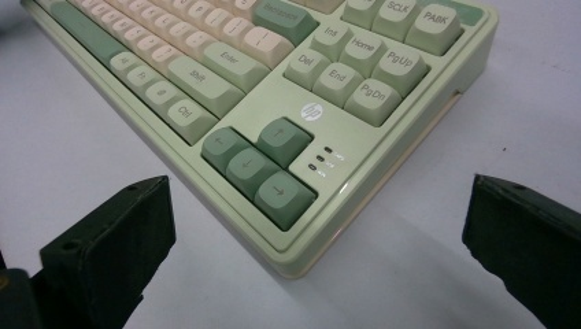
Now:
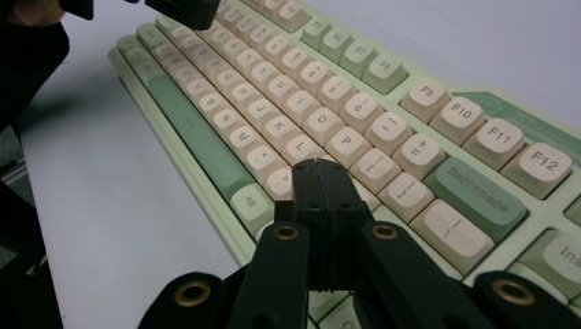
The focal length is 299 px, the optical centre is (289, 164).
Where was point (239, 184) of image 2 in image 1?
[115, 53]
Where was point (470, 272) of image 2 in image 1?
[278, 63]
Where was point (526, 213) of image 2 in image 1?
[317, 23]
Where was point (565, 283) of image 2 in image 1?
[326, 48]
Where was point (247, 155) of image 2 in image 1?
[124, 34]
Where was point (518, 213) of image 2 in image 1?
[303, 17]
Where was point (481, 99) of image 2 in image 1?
out of view
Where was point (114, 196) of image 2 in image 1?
[26, 103]
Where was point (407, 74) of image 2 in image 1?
out of view
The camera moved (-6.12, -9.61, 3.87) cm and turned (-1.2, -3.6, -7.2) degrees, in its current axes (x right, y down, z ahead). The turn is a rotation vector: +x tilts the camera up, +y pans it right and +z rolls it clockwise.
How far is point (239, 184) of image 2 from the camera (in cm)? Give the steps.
In image 1: (115, 53)
Lens distortion: small
With the camera's turn undone = (115, 53) rotated by (1.2, 3.6, 7.2) degrees = (153, 30)
Disparity in y = 30 − 184 = -154 px
Pixels from centre = 30 − 164 = -134 px
Depth = (focal length × move down − pixels from centre × move ahead) / disparity = (299 × (-9.61) − (-134) × 3.87) / (-154) = (-2873.39 − (-518.58)) / (-154) = -2354.81 / (-154) = 15.3 cm
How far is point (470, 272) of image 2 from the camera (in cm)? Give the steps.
In image 1: (278, 63)
Lens distortion: small
With the camera's turn undone = (278, 63) rotated by (1.2, 3.6, 7.2) degrees = (310, 56)
Disparity in y = 56 − 272 = -216 px
Pixels from centre = 56 − 164 = -108 px
Depth = (focal length × move down − pixels from centre × move ahead) / disparity = (299 × (-9.61) − (-108) × 3.87) / (-216) = (-2873.39 − (-417.96)) / (-216) = -2455.43 / (-216) = 11.4 cm
